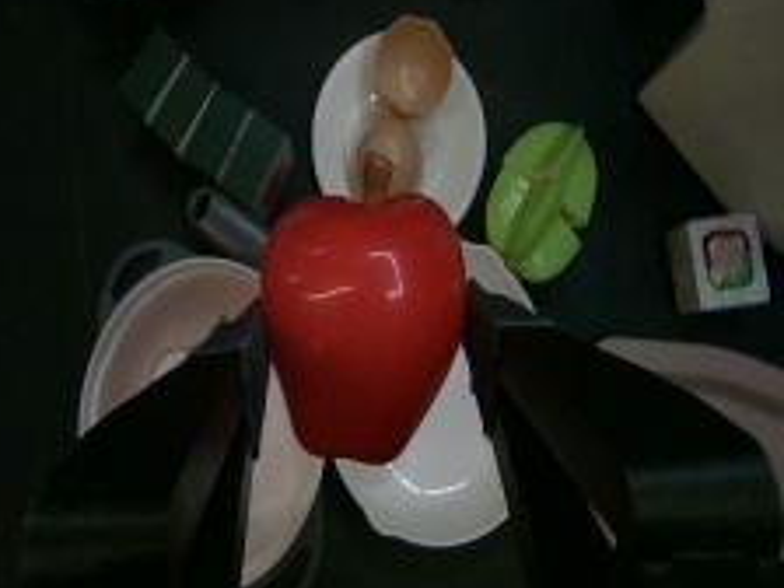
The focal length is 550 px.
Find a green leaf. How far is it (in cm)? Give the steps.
Position in the image: (544, 180)
Endpoints: (496, 185), (589, 216)
Apparent size = sqrt((589 - 496)^2 + (216 - 185)^2) = 98 px
True size: about 5.4 cm
Distance = focal length * true size / apparent size = 550 * 5.4 / 98 = 30.3 cm
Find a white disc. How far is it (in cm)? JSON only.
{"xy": [418, 498], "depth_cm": 28.4}
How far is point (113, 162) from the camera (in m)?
0.311
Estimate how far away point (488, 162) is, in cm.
32.2
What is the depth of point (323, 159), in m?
0.313
